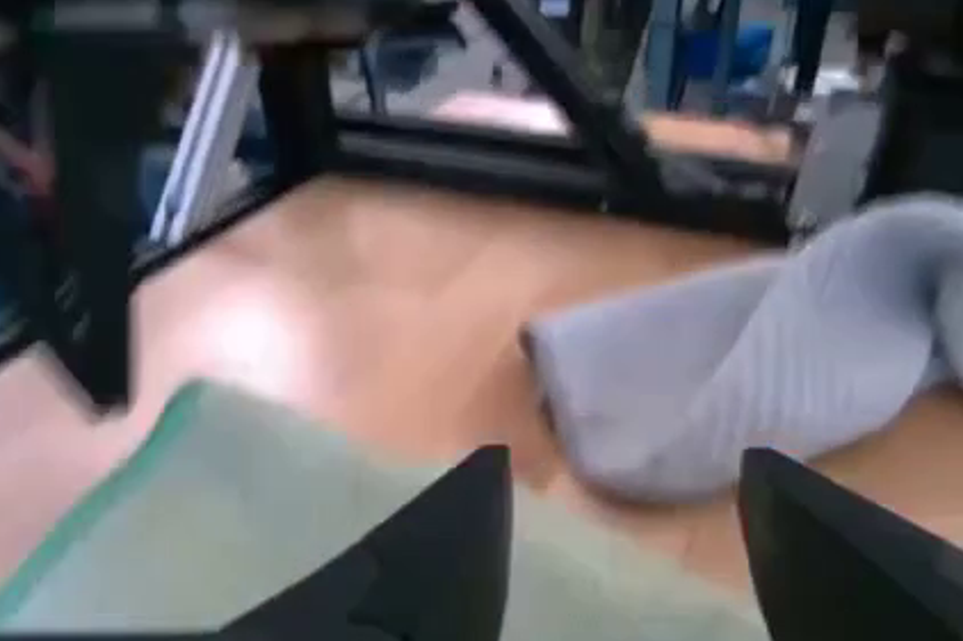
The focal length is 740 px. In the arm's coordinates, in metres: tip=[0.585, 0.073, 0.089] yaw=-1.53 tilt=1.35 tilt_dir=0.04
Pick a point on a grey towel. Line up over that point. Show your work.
Grey towel: pixel (932, 331)
Where the gripper would land: below the image
Error right in the image ≈ 0.127 m
Error up in the image ≈ 0.157 m
Image right, in the arm's axes = (cos(yaw), sin(yaw)) = (cos(-1.53), sin(-1.53)) = (0.041, -0.999)
Image up, in the arm's axes = (-sin(yaw), cos(yaw)) = (0.999, 0.041)
Move = error right × image right + error up × image up = 0.127 × (0.041, -0.999) + 0.157 × (0.999, 0.041) = (0.162, -0.120) m
New position = tip + move = (0.585, 0.073) + (0.162, -0.120) = (0.747, -0.047) m
Distance to move = √(0.162² + (-0.120)²) = 0.202 m
Lined up already (within 0.02 m)? 0.202 ≥ 0.02, so no
